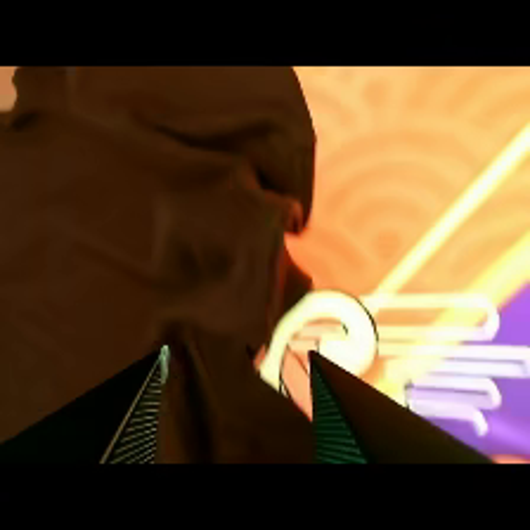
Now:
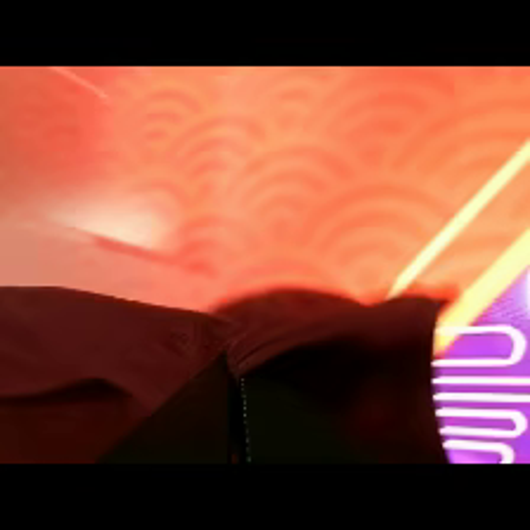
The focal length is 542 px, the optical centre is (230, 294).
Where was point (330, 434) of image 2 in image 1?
on the gripper
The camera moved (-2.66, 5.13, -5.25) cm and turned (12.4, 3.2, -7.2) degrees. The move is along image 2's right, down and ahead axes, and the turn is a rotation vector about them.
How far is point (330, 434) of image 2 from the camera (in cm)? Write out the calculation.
Same point in image 1: it moves with the camera, so can't triangulate
Estimated depth: about 15.4 cm
